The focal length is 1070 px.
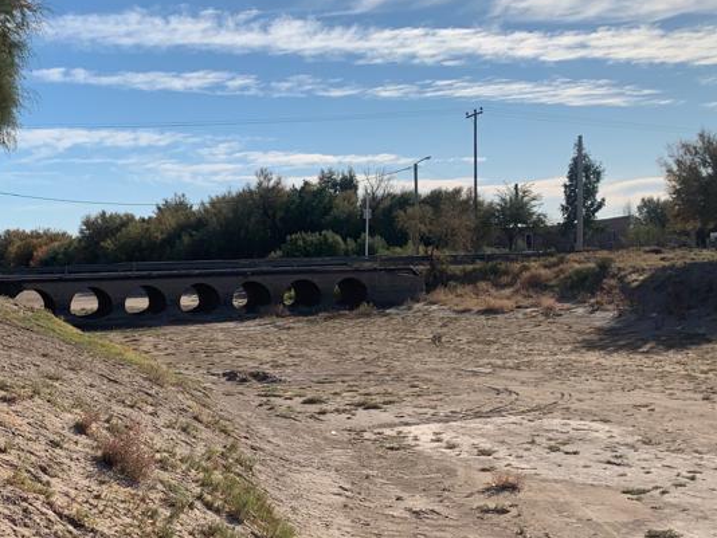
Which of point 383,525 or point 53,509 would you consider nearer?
point 53,509

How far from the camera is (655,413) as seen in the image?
30358mm

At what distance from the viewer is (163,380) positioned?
27518 millimetres

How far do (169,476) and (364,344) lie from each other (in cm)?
3925

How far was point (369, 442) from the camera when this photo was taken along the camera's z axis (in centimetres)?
2586

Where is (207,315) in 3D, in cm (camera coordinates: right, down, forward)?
(-1017, 316, 7132)

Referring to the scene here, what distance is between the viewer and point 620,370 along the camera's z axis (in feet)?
136

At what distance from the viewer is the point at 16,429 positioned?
1349 centimetres

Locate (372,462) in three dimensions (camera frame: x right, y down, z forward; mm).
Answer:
(295, 4174, 23045)

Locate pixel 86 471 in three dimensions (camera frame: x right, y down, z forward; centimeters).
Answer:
(-336, 251, 1288)

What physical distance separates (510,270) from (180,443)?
181 feet

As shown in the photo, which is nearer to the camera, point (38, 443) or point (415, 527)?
point (38, 443)

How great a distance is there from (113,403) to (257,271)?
53528mm

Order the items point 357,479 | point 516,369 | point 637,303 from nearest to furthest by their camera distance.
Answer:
1. point 357,479
2. point 516,369
3. point 637,303

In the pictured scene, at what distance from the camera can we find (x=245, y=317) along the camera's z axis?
71.3 metres

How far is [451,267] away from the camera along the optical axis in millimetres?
75245

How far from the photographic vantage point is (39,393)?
56.2 ft

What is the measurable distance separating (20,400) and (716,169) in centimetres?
5844

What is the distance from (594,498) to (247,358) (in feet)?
95.7

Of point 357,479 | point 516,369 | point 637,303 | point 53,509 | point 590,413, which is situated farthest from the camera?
point 637,303

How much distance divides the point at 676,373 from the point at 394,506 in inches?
954

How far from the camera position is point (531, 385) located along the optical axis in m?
37.0

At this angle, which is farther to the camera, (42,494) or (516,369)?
(516,369)
